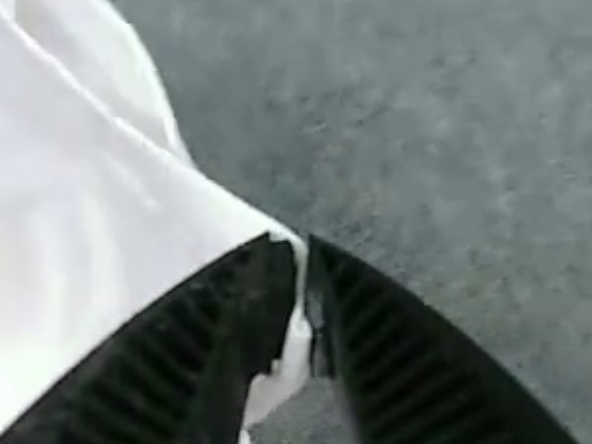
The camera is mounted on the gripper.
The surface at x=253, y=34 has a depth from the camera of 28.1 centimeters.
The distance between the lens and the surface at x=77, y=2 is 23.0 centimeters.
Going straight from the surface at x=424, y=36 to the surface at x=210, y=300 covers 19.8 centimeters.
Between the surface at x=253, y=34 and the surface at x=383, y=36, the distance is 4.5 centimeters.
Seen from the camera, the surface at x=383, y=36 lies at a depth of 29.3 centimeters.
